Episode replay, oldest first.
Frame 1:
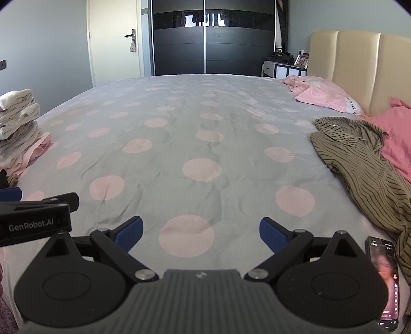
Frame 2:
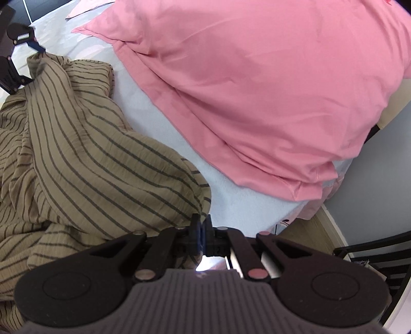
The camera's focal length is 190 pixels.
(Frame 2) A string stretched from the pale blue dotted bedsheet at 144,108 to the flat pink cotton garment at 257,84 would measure 0.5ft.
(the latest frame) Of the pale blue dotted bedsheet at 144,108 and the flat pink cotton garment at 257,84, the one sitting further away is the pale blue dotted bedsheet.
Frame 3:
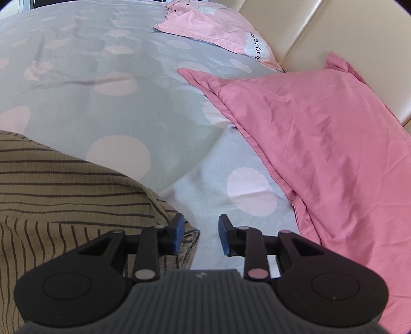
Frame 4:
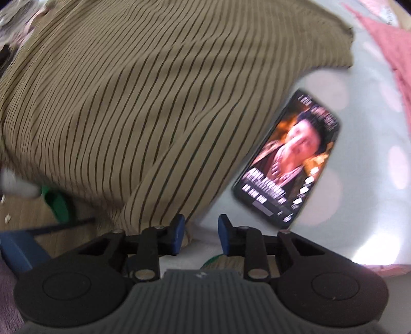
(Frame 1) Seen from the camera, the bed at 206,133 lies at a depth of 1.6ft.
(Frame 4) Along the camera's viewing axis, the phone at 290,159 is 0.6ft out.
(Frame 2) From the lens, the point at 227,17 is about 0.5ft away.
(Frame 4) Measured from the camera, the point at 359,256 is 0.5ft away.
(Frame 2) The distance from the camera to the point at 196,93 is 0.6ft.
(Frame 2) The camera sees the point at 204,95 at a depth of 0.6ft.
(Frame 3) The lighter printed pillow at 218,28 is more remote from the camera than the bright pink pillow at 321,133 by 0.9ft.
